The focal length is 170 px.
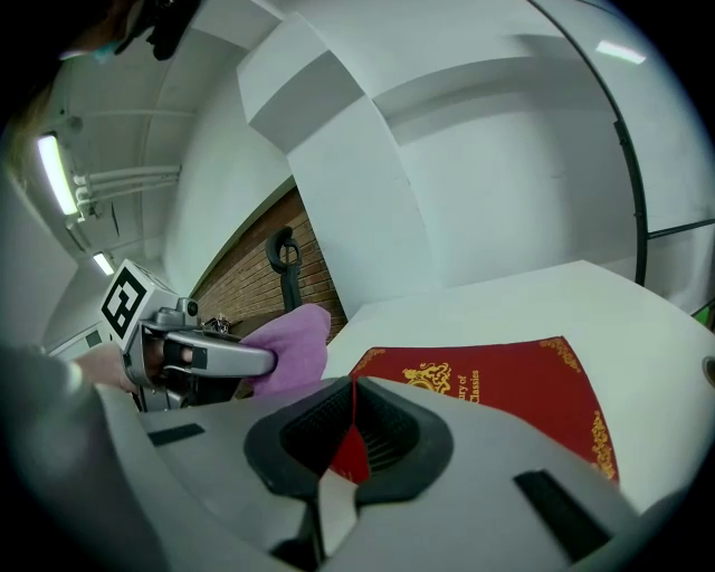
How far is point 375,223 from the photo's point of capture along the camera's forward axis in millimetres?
534

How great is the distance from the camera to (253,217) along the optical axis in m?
0.90

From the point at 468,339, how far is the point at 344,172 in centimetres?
60.6

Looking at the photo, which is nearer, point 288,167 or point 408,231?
point 408,231

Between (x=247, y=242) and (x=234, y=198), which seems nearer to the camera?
(x=234, y=198)

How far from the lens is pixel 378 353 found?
245 millimetres

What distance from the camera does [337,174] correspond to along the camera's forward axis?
1.713ft

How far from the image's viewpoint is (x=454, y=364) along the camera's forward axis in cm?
17.1

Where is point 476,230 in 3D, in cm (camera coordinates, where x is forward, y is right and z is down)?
(54.7, 45.6, -23.1)

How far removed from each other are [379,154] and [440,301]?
49.0 cm

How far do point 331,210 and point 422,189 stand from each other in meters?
0.37

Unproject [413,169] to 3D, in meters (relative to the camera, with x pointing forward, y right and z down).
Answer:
(0.559, 0.222, -0.477)

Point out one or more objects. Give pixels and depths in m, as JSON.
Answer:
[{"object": "white table", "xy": [504, 296], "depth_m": 0.341}]

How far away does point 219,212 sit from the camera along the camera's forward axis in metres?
0.99

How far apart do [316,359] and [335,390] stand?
0.233 ft

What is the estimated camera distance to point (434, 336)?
326 mm

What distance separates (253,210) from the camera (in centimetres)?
83.2

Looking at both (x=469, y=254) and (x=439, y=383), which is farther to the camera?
(x=469, y=254)
